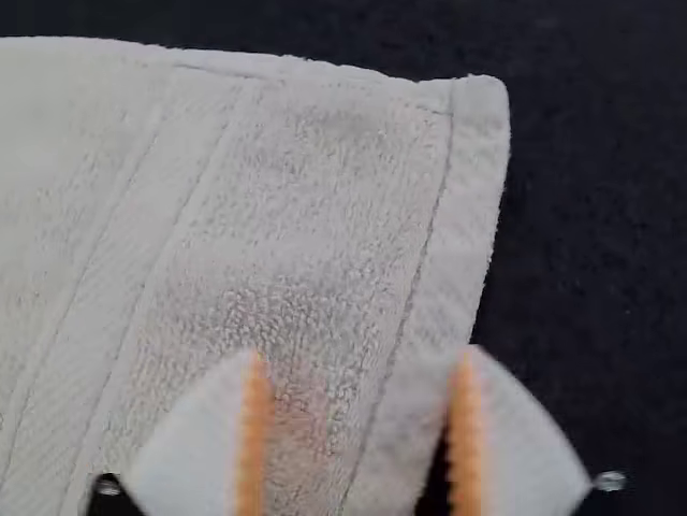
Prompt: Let me know the depth of the point at column 33, row 104.
A. 16.2cm
B. 35.0cm
C. 7.5cm
Response: A

Prompt: distance from camera to the point at column 275, row 246?
A. 5.5cm
B. 8.6cm
C. 13.5cm
D. 3.5cm
Response: C

Prompt: Let me know the depth of the point at column 98, row 306.
A. 13.2cm
B. 24.5cm
C. 45.7cm
Response: A

Prompt: What depth does the camera see the towel at column 289, row 226 at?
A. 8.0cm
B. 13.6cm
Response: B

Prompt: Say the depth of the point at column 303, row 342.
A. 6.1cm
B. 12.6cm
C. 3.0cm
Response: B

Prompt: What's the z-distance of the point at column 238, row 230 from the camera?
A. 4.1cm
B. 7.5cm
C. 13.7cm
D. 2.2cm
Response: C

Prompt: Does the point at column 68, row 491 fall at a range of less than 27cm from the camera?
A. Yes
B. No
Response: A

Prompt: Any idea how far the towel at column 289, row 226 is from the point at column 68, row 491?
A. 8.4cm
B. 13.2cm
Response: A

